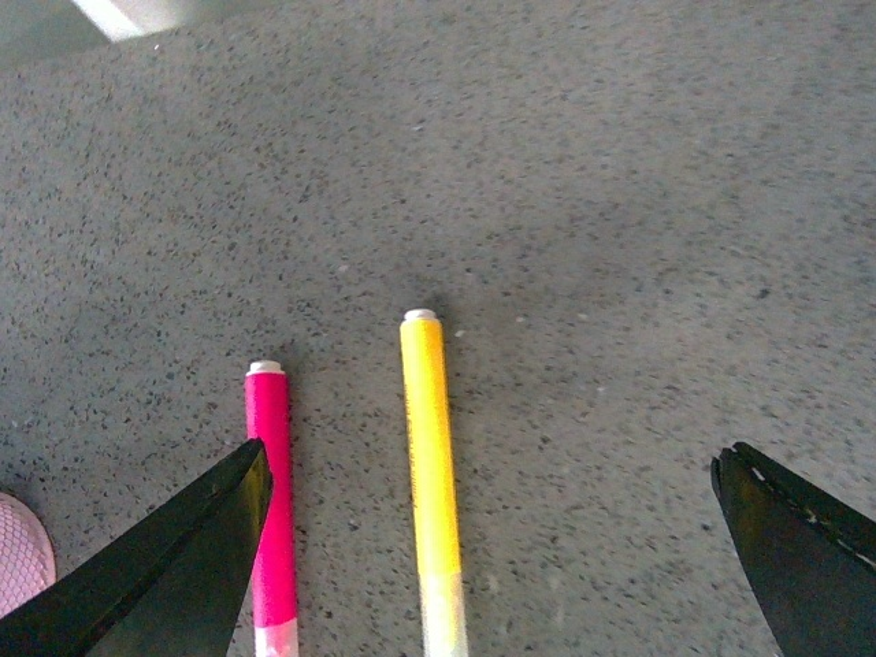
### wrist cam: the pink pen at (275, 615) above or below the jaws' center line, how far
(in m) No need to be exact. Tell me briefly.
About 0.11 m down.

### Check whether the pink pen at (275, 615) lies right of the TCP.
no

### Forward gap along the tool axis between gripper tips and the pink pen at (275, 615) (m)? No need to be exact. Tell me briefly.
0.04 m or so.

